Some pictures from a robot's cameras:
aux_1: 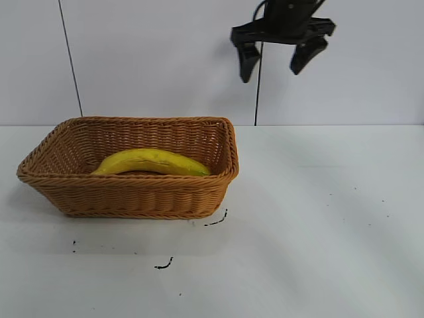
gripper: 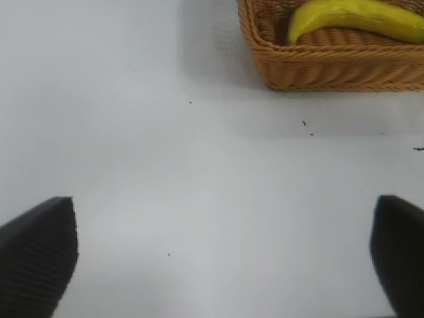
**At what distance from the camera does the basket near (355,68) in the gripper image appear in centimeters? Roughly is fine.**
34

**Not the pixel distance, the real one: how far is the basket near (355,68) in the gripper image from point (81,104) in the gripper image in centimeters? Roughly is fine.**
24

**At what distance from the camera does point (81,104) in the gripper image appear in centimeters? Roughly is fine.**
37

